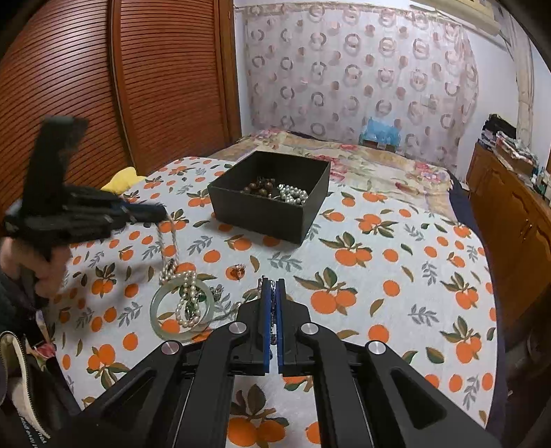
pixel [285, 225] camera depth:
24.4 cm.
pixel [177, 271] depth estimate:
22.9 cm.
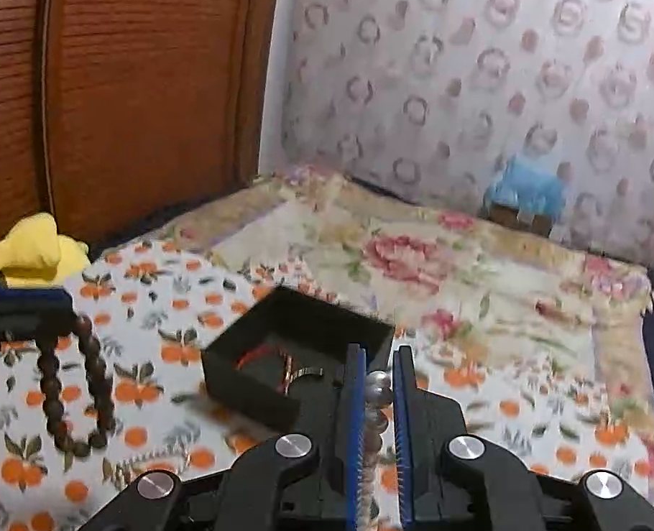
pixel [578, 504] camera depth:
6.1 cm.
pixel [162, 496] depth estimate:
6.6 cm.
